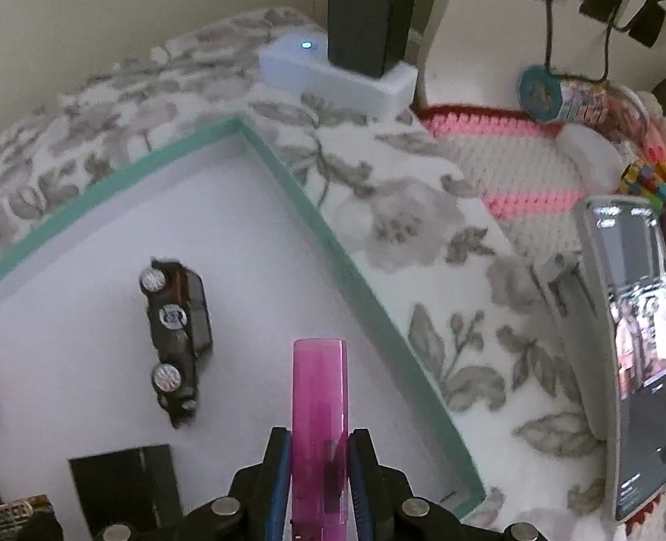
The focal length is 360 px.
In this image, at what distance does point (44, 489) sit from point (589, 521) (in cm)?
29.8

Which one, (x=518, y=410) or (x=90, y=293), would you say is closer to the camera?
(x=518, y=410)

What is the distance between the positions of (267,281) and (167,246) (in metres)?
0.06

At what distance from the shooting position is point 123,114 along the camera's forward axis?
254 mm

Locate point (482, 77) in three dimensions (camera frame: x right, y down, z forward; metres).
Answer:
(0.124, -0.167, 0.253)

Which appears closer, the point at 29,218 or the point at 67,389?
the point at 67,389

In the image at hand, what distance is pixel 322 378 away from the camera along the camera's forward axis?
4.64 inches

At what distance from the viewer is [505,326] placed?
0.554 ft

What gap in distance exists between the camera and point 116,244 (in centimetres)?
18.7

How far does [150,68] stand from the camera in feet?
0.96

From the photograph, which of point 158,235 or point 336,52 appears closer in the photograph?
point 158,235

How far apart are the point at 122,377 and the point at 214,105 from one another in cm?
20.7

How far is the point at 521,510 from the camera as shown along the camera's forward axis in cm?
12.5

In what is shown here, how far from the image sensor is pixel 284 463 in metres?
0.09

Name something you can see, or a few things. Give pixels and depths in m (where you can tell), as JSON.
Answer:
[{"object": "crochet mat", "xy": [514, 166], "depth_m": 0.245}, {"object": "phone", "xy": [642, 353]}, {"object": "pink lighter", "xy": [318, 377], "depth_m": 0.118}, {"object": "white box", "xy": [339, 73], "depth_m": 0.225}]

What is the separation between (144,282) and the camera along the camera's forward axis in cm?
13.7

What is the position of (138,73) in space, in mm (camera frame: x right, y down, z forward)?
(-189, -213, 290)

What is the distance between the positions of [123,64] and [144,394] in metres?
0.37
